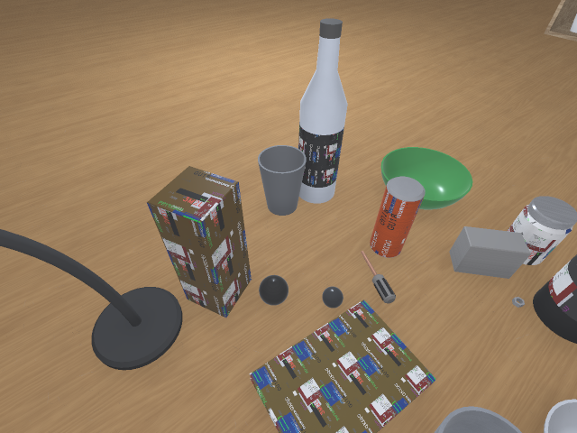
Measured point to point, the bottle near (323, 118) and the ball near (273, 290) are 11in apart.
The depth of the ball near (273, 290) is 17in.
Measured from the camera, the closer of the cup near (281, 183) and the point at (392, 78) is the cup near (281, 183).
The segment joining the point at (392, 78) and the cup near (281, 183) has a length of 29in.
The bottle near (323, 118) has a depth from the camera of 19in.
The point at (306, 407) and the point at (311, 283) are 7in apart.
As for the point at (306, 407) and the point at (436, 152), the farther away is the point at (436, 152).
The distance from the camera to the point at (561, 423) comes out to 14in.
